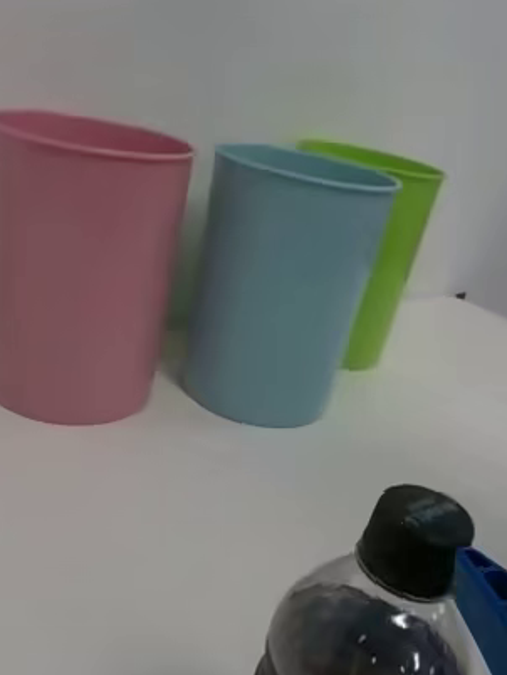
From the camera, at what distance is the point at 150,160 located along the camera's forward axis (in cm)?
46.7

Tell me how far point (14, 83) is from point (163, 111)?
147 millimetres

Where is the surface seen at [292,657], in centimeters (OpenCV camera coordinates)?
(1.3, 10.3, 20.5)

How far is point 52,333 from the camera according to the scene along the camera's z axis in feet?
1.643

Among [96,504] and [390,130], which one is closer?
[96,504]

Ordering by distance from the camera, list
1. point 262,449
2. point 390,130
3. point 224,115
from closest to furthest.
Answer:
point 262,449, point 224,115, point 390,130

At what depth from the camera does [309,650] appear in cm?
20.2

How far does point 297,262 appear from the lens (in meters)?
0.540

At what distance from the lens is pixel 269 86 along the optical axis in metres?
0.707

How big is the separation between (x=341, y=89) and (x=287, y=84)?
8.2 centimetres

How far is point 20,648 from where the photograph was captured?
1.079 ft

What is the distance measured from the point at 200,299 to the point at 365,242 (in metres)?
0.152

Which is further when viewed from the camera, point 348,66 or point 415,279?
point 415,279

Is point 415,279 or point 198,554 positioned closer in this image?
point 198,554

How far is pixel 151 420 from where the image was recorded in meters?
0.569

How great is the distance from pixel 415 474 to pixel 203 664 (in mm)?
290

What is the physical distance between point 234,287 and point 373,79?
38.1cm

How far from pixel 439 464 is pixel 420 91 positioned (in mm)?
492

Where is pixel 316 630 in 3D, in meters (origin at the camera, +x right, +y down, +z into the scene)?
(0.020, 0.093, 0.204)

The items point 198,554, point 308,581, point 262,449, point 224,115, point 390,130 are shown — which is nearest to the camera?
point 308,581

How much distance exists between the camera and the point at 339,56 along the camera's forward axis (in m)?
0.748

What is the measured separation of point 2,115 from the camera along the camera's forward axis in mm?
526

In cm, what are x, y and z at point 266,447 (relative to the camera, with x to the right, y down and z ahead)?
(1.1, 9.5, 56.6)
